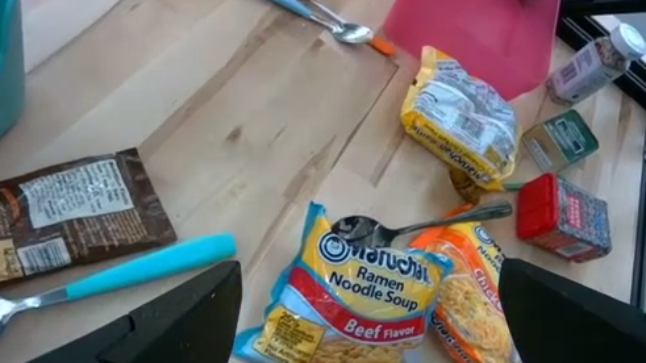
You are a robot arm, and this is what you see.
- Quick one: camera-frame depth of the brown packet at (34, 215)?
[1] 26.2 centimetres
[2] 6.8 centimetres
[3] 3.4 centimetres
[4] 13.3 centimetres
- [1] 26.2 centimetres
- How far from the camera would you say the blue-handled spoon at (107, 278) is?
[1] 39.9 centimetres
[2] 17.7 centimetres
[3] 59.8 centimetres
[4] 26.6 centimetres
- [4] 26.6 centimetres
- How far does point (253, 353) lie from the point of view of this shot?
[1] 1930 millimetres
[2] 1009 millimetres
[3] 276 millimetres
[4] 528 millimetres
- [3] 276 millimetres
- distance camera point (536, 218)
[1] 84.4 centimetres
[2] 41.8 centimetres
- [2] 41.8 centimetres
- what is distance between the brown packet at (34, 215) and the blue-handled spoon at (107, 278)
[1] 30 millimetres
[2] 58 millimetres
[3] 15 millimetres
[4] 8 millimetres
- [2] 58 millimetres
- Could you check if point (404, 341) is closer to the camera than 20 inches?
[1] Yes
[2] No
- [1] Yes
